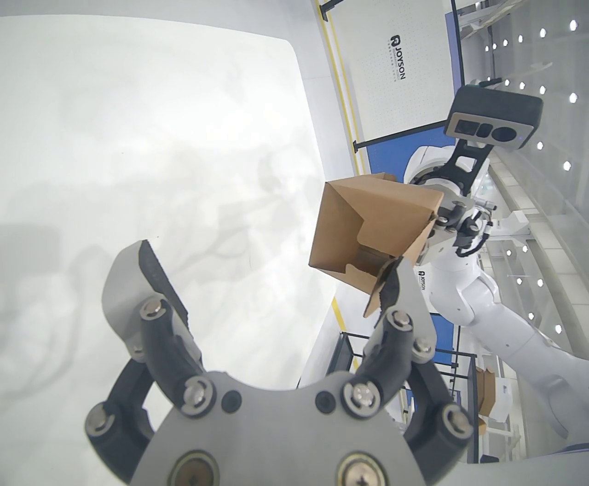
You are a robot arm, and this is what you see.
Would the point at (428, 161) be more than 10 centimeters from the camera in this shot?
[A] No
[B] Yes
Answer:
[B]
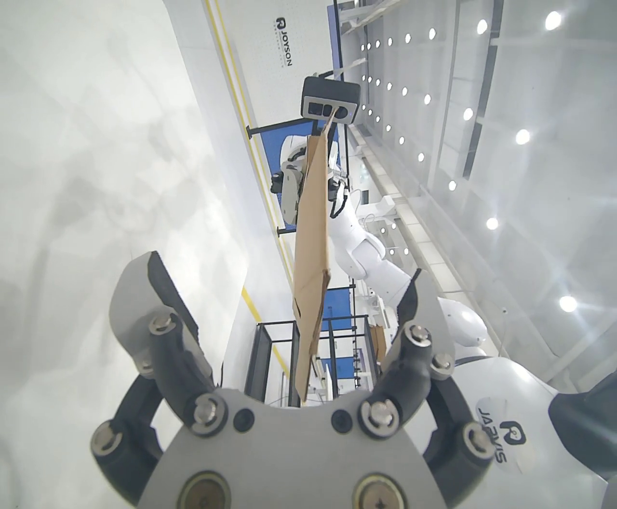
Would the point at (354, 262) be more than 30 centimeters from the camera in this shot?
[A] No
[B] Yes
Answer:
[B]
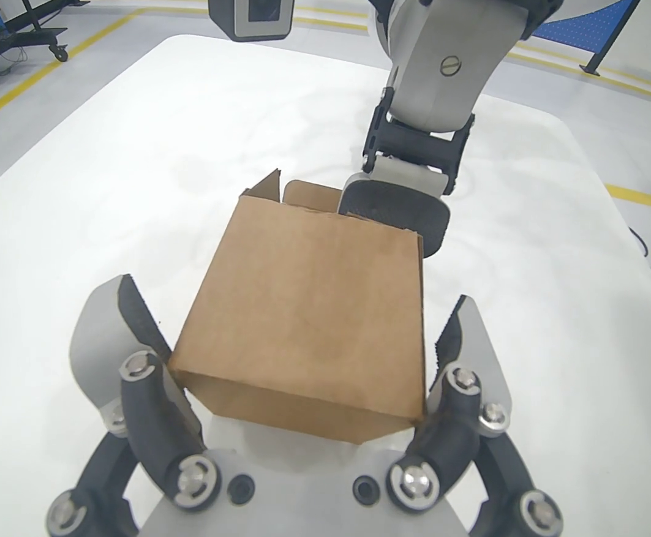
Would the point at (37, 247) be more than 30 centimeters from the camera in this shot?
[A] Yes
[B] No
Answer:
[B]
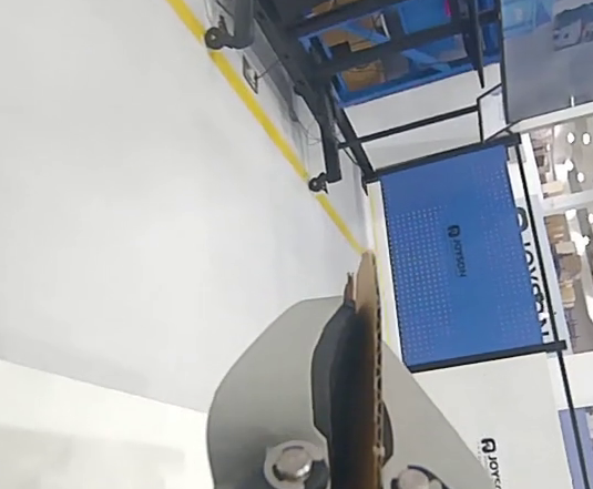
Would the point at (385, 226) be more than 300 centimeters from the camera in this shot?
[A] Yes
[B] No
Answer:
[A]
